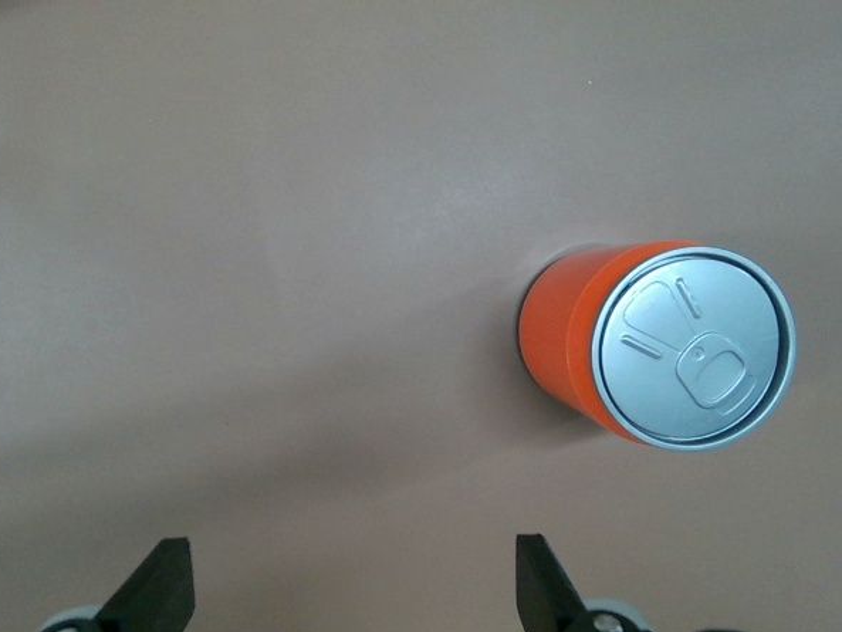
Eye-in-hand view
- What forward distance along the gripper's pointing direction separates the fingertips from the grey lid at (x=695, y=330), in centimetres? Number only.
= 27.5
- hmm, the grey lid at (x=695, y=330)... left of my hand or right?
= right
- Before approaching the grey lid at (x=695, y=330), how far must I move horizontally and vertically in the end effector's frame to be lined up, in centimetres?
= right by 25.5, up by 3.8
